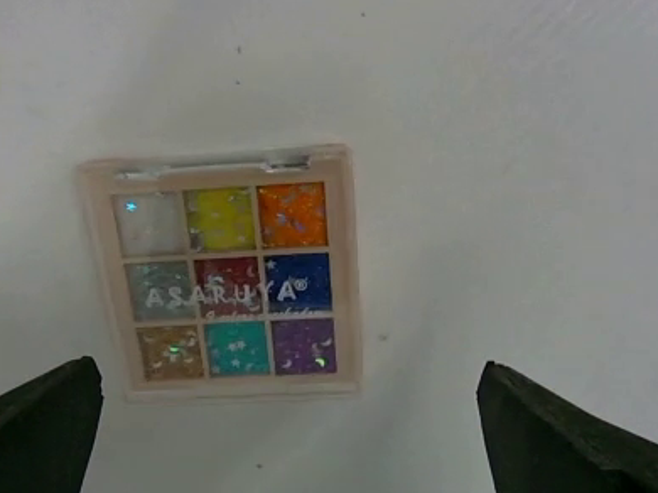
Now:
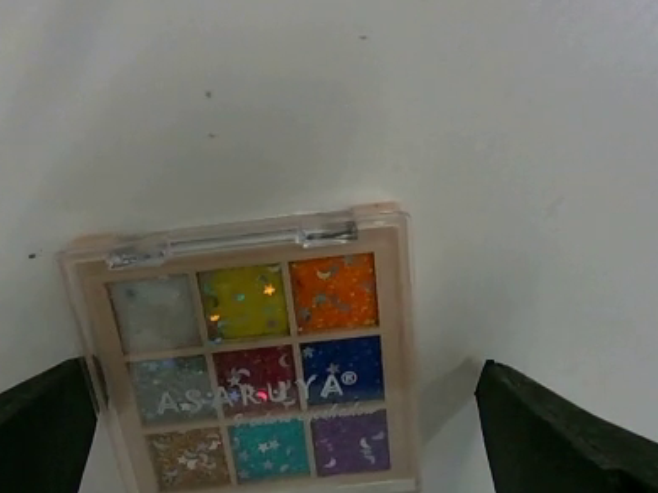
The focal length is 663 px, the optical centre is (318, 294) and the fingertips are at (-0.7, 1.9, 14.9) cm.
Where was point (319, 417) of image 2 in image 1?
[277, 320]
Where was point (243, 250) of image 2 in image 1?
[220, 173]
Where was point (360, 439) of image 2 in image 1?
[311, 344]
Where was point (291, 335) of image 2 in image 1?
[256, 249]
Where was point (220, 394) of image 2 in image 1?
[196, 293]
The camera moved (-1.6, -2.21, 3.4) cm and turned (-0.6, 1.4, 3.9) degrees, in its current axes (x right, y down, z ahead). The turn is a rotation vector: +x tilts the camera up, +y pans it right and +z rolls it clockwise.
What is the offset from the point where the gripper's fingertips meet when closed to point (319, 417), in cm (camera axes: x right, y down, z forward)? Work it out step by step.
Match in image 1: (277, 320)
Lens distortion: small
Corrected for the turn = (277, 320) rotated by (0.6, -1.4, -3.9) degrees = (262, 316)
Parallax in y = 316 - 417 = -101 px
Pixels from centre = 316 - 294 = 22 px
Depth = (focal length · move down - pixels from centre · move ahead) / parallax = (663 · (-2.21) - 22 · 3.4) / (-101) = (-1465.23 - 74.8) / (-101) = -1540.03 / (-101) = 15.2 cm
Right of the camera = (x - centre x) · depth / focal length = (319 - 318) · 15.2 / 663 = 0.0 cm
Down from the camera = (y - centre y) · depth / focal length = (417 - 294) · 15.2 / 663 = 2.8 cm
From the fingertips = (right, down, depth) - fingertips = (0.0, 2.8, 15.2) - (-0.7, 1.9, 14.9) = (0.7, 0.9, 0.3) cm
Would the fingertips close on that exact spot? yes
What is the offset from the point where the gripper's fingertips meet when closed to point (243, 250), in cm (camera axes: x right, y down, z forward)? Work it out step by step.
Match in image 1: (220, 173)
Lens distortion: small
Corrected for the turn = (220, 173) rotated by (0.6, -1.4, -3.9) degrees = (195, 173)
Parallax in y = 173 - 250 = -77 px
Pixels from centre = 173 - 294 = -121 px
Depth = (focal length · move down - pixels from centre · move ahead) / parallax = (663 · (-2.21) - (-121) · 3.4) / (-77) = (-1465.23 - (-411.4)) / (-77) = -1053.83 / (-77) = 13.7 cm
Right of the camera = (x - centre x) · depth / focal length = (243 - 318) · 13.7 / 663 = -1.5 cm
Down from the camera = (y - centre y) · depth / focal length = (250 - 294) · 13.7 / 663 = -0.9 cm
From the fingertips = (right, down, depth) - fingertips = (-1.5, -0.9, 13.7) - (-0.7, 1.9, 14.9) = (-0.8, -2.8, -1.2) cm
Would the fingertips close on that exact spot? no
